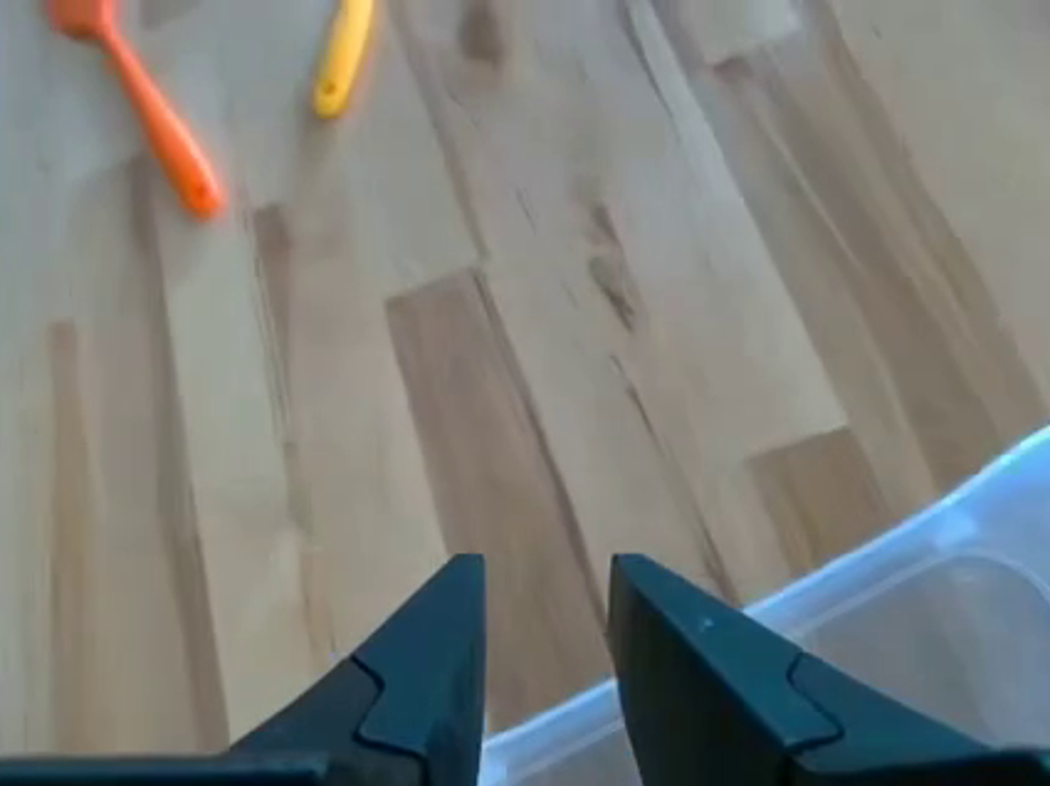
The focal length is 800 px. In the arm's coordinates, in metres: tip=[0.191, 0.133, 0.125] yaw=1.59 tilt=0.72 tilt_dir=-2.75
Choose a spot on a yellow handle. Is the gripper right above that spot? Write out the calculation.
Yellow handle: pixel (327, 109)
Where the gripper would land: (662, 641)
Offset right in the image ≈ -0.118 m
Offset up in the image ≈ 0.213 m
Image right, in the arm's axes = (cos(yaw), sin(yaw)) = (cos(1.59), sin(1.59)) = (-0.019, 1.000)
Image up, in the arm's axes = (-sin(yaw), cos(yaw)) = (-1.000, -0.019)
Move = offset right × image right + offset up × image up = -0.118 × (-0.019, 1.000) + 0.213 × (-1.000, -0.019) = (-0.211, -0.122) m
Target = tip + move = (0.191, 0.133) + (-0.211, -0.122) = (-0.020, 0.011) m
Length of the move = √((-0.211)² + (-0.122)²) = 0.244 m
Lined up (within 0.02 m)? 0.244 ≥ 0.02, so no
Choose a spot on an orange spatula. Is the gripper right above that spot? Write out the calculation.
Orange spatula: pixel (189, 164)
Where the gripper would land: (662, 641)
Offset right in the image ≈ -0.180 m
Offset up in the image ≈ 0.198 m
Image right, in the arm's axes = (cos(yaw), sin(yaw)) = (cos(1.59), sin(1.59)) = (-0.019, 1.000)
Image up, in the arm's axes = (-sin(yaw), cos(yaw)) = (-1.000, -0.019)
Move = offset right × image right + offset up × image up = -0.180 × (-0.019, 1.000) + 0.198 × (-1.000, -0.019) = (-0.195, -0.184) m
Target = tip + move = (0.191, 0.133) + (-0.195, -0.184) = (-0.004, -0.051) m
Length of the move = √((-0.195)² + (-0.184)²) = 0.268 m
Lined up (within 0.02 m)? 0.268 ≥ 0.02, so no
